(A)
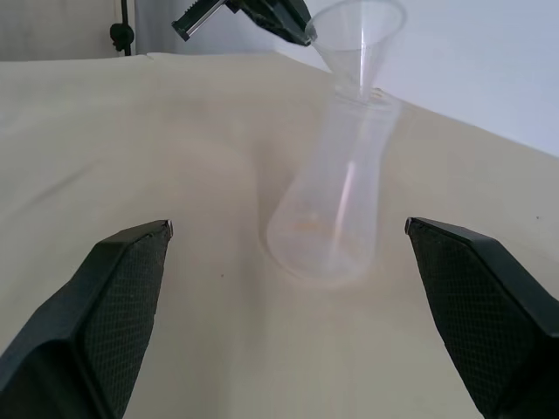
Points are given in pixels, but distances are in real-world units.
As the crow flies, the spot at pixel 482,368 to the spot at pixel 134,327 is 7 cm.
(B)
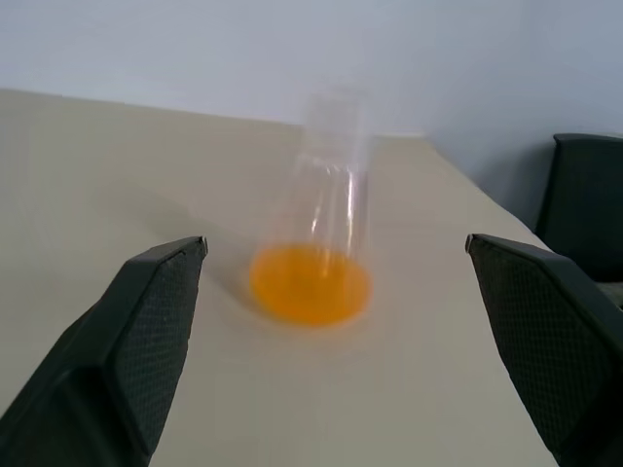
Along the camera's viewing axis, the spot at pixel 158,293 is 7 cm out.
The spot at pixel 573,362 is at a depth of 6 cm.
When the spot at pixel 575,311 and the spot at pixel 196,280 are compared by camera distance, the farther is the spot at pixel 196,280.
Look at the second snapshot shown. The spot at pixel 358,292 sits 32 cm from the camera.
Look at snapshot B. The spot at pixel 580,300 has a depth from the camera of 6 cm.
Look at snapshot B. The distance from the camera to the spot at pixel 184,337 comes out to 9 cm.
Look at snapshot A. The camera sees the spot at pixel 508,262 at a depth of 7 cm.
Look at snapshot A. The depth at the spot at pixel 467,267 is 7 cm.
